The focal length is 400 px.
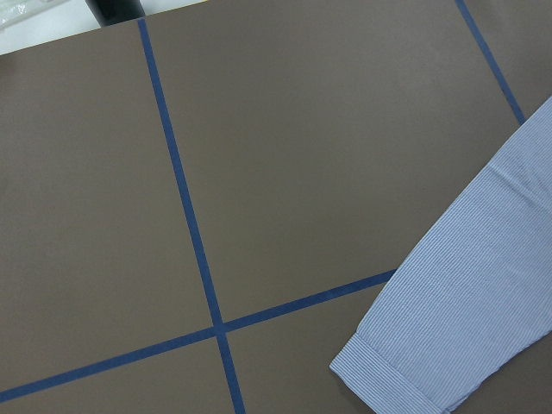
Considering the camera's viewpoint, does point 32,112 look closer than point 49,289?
No

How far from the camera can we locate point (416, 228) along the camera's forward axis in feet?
1.448

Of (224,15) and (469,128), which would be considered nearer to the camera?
(469,128)

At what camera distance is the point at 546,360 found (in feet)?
1.329

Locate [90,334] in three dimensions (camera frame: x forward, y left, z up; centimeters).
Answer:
(41.5, 19.2, -12.9)

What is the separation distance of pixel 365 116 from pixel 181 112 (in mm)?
218

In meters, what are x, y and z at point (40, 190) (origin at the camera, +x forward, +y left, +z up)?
(0.455, 0.269, 0.022)

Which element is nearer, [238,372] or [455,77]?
[238,372]

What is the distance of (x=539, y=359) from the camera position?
0.405 meters

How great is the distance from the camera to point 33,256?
436 mm

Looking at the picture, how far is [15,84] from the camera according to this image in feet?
1.605

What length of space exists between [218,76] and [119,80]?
0.121 m

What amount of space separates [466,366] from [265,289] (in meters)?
0.216

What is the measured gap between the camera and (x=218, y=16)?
512 mm

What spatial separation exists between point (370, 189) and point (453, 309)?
15.2 centimetres

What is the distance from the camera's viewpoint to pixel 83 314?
42.0cm

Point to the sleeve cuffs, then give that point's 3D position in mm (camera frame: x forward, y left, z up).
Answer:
(384,374), at (400, -108, -165)

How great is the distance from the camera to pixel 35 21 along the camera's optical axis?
612 mm
